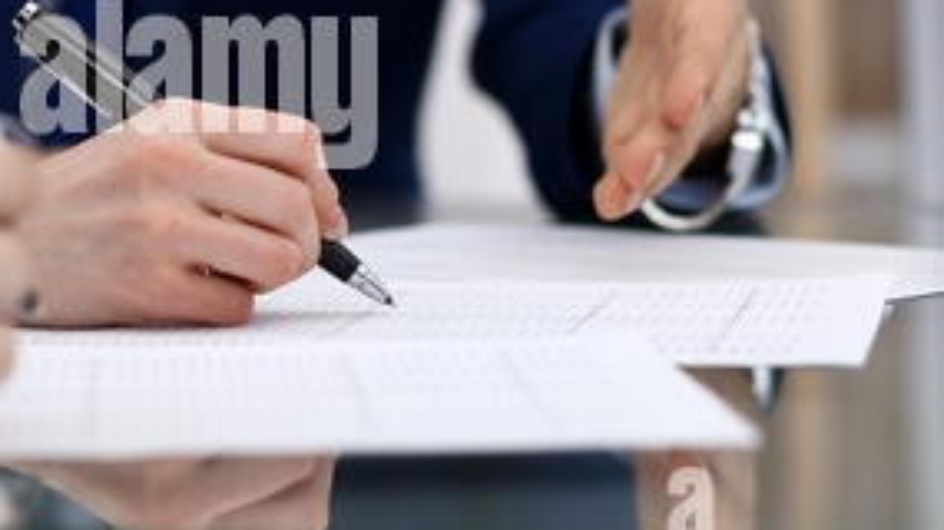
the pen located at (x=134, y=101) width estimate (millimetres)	13
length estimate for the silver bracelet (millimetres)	79
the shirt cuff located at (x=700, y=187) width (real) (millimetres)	84
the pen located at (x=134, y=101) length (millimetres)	140
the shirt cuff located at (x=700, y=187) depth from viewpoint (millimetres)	1066
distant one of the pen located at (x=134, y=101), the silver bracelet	silver bracelet
